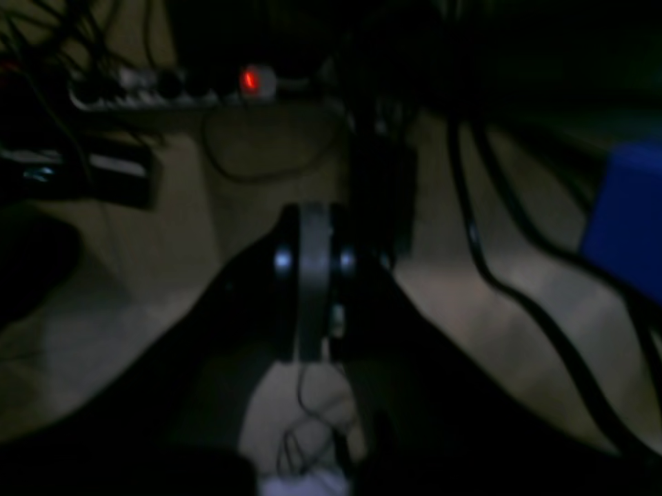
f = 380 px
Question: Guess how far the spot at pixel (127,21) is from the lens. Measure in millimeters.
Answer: 526 mm.

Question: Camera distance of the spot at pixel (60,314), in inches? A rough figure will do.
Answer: 32 in.

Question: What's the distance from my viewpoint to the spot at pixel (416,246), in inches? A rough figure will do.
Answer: 30 in.

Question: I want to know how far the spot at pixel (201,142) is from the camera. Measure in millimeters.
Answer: 677 mm.

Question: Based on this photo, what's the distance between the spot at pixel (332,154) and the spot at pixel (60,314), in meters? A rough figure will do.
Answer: 0.71 m.

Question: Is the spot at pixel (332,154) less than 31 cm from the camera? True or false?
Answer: False.

